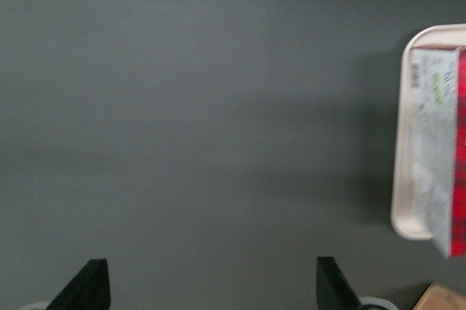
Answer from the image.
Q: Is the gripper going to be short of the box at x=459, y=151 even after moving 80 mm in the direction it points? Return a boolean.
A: true
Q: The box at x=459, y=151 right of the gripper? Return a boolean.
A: true
